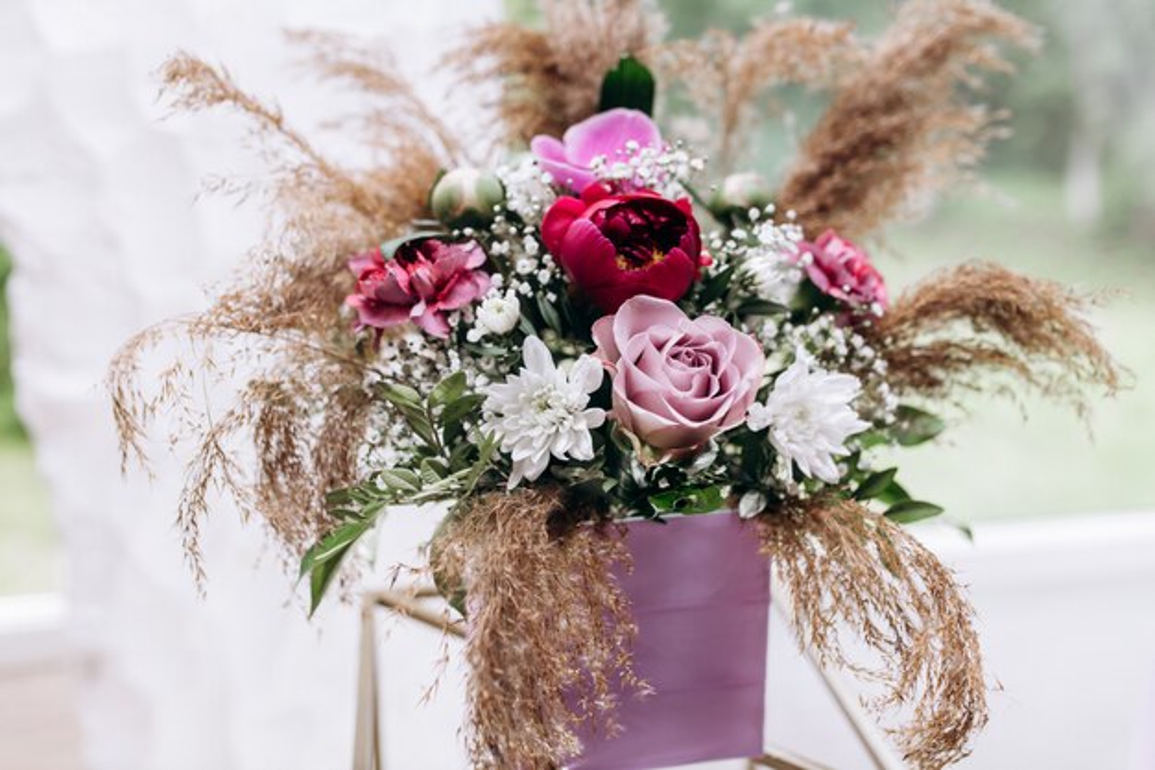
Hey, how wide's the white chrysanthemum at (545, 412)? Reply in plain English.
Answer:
Looks like 2.3 inches.
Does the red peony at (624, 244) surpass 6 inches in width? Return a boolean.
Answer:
false
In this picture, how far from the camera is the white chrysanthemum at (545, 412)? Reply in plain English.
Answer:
It's roughly 27.3 inches from the lens.
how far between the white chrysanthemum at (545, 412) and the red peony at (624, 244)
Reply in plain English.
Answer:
Somewhere around 3.1 inches.
